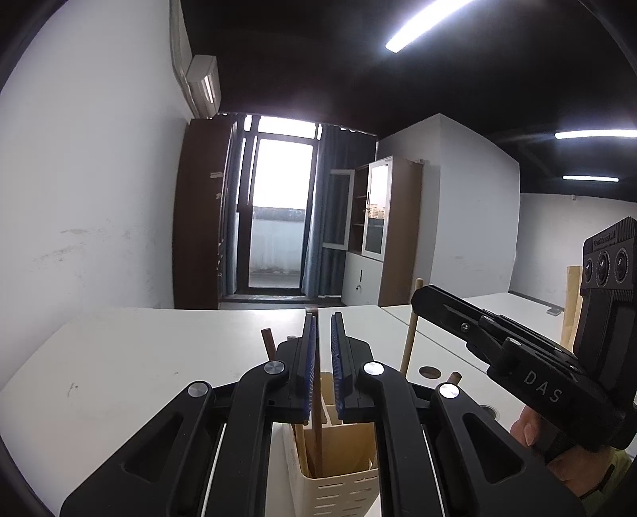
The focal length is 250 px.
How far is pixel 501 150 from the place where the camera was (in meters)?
2.13

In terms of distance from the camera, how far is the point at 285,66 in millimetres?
1831

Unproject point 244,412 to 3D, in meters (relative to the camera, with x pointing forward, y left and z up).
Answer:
(0.053, 0.021, -0.039)

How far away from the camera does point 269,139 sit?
283.3cm

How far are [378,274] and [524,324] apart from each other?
5.119ft

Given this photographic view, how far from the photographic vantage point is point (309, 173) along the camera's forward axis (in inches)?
119.73

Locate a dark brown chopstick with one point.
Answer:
(317, 418)

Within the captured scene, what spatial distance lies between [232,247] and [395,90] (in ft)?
8.58

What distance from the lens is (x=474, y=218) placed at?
6.943 feet

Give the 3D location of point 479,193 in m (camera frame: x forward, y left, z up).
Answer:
(2.094, -1.616, 0.716)

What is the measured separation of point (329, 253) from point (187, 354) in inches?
103.68

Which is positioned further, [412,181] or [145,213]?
[412,181]

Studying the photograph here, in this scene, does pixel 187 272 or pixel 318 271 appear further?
pixel 318 271

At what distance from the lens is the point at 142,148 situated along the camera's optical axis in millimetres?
956

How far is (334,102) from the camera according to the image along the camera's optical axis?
2420mm

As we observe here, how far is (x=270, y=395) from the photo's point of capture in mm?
64

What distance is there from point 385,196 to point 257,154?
174.0cm

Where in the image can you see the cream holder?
(339, 487)

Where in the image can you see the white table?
[120,378]
